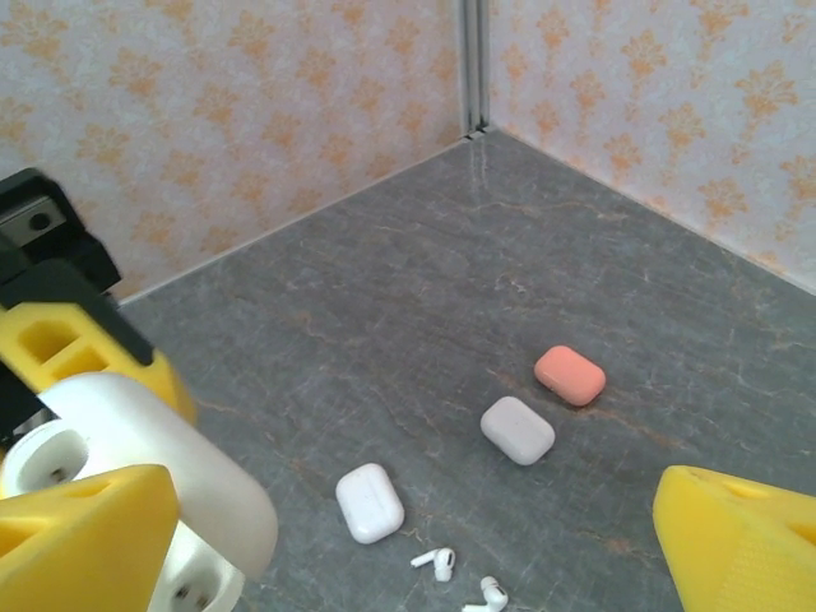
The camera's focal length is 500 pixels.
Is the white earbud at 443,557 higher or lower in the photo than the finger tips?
Lower
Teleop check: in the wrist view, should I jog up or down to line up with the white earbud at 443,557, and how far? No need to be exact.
Down: 256 mm
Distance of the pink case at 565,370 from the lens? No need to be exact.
~454 mm
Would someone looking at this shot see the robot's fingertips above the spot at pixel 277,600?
Yes
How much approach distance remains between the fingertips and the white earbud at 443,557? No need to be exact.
~177 mm
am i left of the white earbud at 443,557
Yes
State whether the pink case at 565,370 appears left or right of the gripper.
Right
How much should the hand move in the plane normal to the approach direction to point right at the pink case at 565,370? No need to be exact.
Right: 138 mm, then down: 182 mm
